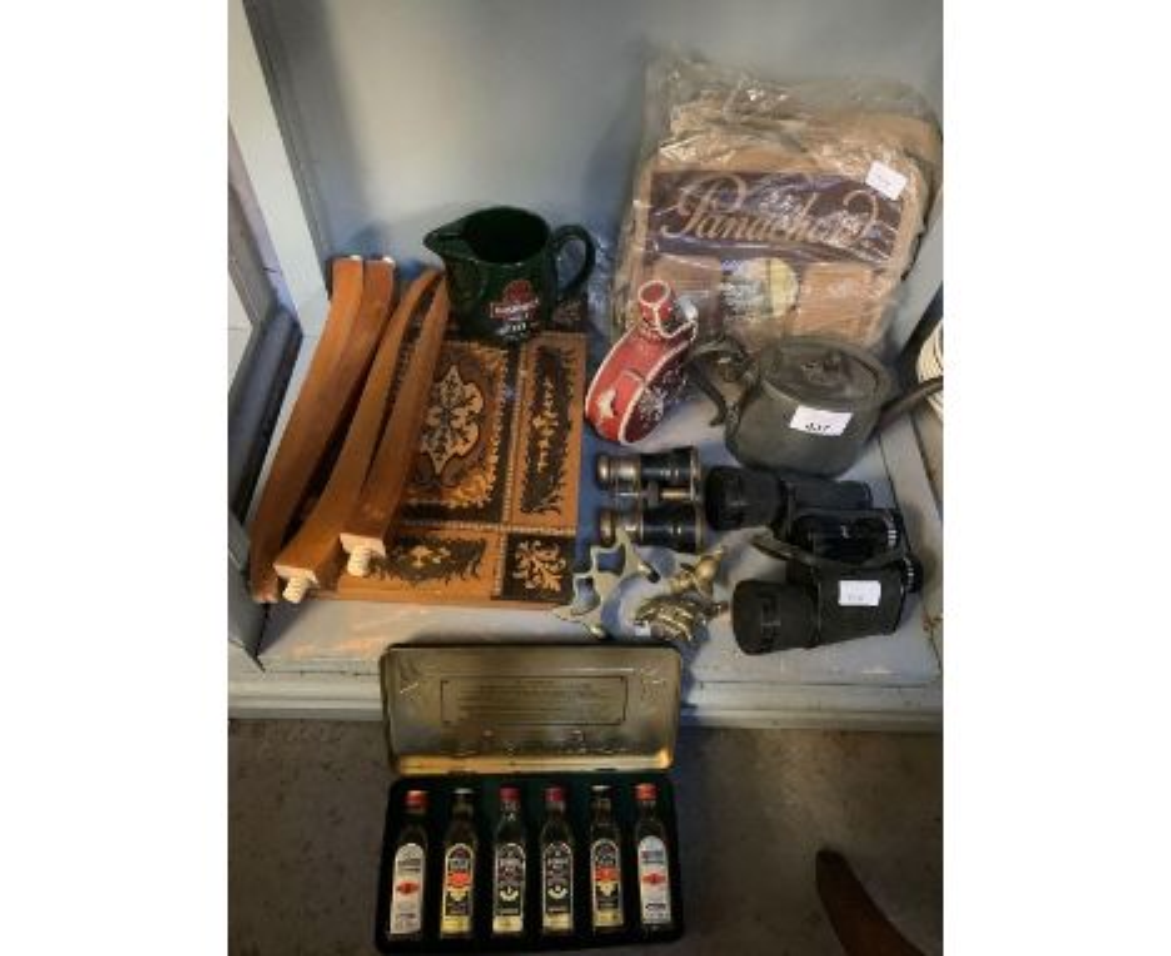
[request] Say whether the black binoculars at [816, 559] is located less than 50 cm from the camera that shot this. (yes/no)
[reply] no
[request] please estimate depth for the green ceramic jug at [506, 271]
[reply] 98.7 cm
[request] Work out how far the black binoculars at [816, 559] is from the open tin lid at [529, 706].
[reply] 28.9 cm
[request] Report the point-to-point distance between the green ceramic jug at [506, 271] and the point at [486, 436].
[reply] 15.8 cm
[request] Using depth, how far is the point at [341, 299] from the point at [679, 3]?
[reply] 42.1 cm
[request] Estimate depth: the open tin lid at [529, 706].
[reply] 96.9 cm
